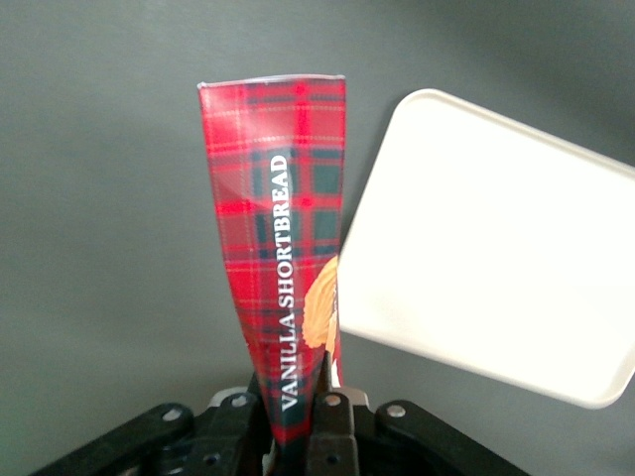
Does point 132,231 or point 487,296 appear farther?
point 487,296

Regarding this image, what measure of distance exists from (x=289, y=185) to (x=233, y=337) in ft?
1.238

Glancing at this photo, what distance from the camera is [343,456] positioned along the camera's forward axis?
0.085m

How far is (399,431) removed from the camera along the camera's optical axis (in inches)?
3.92

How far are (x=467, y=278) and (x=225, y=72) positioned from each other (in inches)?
13.05

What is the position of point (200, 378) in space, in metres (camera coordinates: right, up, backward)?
(-0.137, -0.155, -0.440)

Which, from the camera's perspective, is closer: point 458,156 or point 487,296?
point 458,156

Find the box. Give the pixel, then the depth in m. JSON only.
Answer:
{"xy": [282, 248], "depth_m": 0.088}

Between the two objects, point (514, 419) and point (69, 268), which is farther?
point (514, 419)

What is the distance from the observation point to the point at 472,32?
37.4 centimetres

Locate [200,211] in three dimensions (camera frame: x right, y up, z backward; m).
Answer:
(-0.124, 0.033, -0.400)

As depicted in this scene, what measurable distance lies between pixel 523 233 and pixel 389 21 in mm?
260

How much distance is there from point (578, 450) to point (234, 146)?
0.593 m

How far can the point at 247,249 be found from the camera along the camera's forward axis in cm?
8.7

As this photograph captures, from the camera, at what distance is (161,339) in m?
0.428

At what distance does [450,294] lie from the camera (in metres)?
0.429

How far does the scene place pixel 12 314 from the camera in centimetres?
41.5

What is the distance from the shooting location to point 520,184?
407mm
